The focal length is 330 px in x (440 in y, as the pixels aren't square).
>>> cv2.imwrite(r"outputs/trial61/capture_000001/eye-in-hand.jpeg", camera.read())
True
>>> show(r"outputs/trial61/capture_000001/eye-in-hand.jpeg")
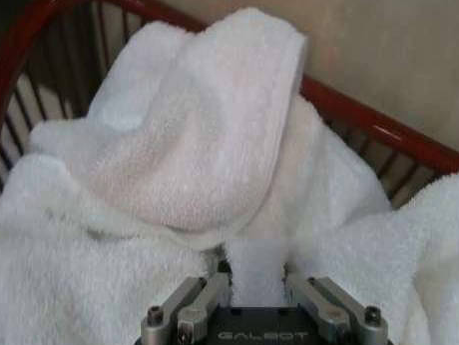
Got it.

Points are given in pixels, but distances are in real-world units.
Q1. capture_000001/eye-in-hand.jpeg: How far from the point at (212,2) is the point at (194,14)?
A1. 23 mm

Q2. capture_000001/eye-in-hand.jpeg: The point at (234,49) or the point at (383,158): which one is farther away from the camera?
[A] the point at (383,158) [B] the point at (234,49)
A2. A

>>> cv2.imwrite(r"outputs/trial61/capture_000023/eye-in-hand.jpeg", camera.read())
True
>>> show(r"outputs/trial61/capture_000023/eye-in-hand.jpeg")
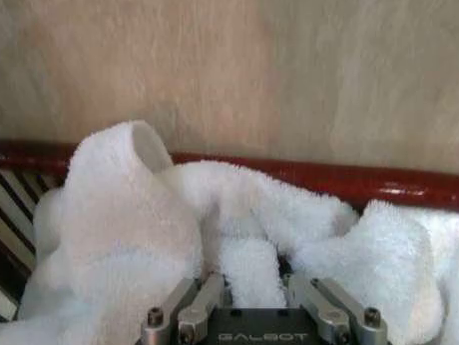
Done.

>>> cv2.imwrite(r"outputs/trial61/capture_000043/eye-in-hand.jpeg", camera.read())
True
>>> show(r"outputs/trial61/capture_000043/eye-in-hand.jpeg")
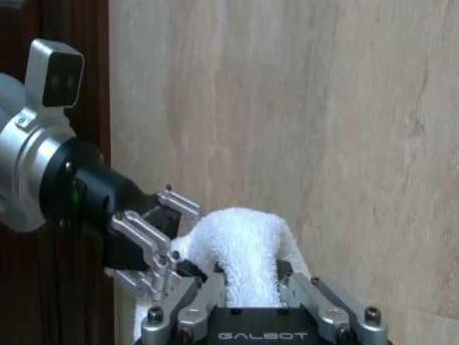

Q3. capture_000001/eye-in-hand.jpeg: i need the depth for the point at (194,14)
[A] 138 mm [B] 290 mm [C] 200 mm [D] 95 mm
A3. B

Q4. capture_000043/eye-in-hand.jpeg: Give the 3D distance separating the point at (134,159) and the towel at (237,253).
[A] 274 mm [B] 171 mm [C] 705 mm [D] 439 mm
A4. A

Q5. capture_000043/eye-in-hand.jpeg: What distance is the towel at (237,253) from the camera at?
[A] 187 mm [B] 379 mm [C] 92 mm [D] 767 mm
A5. A

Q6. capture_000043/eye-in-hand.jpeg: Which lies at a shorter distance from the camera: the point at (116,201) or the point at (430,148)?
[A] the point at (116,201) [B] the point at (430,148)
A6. A

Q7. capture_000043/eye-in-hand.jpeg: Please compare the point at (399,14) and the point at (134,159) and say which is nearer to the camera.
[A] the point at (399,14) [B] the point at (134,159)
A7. A

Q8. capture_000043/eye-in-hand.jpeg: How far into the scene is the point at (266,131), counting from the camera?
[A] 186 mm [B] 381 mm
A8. B

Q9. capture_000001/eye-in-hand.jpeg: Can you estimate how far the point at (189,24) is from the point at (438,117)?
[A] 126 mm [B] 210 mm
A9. B

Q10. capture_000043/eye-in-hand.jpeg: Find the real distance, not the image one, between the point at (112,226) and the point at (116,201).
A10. 17 mm

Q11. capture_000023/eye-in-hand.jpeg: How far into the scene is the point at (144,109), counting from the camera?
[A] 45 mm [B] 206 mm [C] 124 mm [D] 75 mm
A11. B

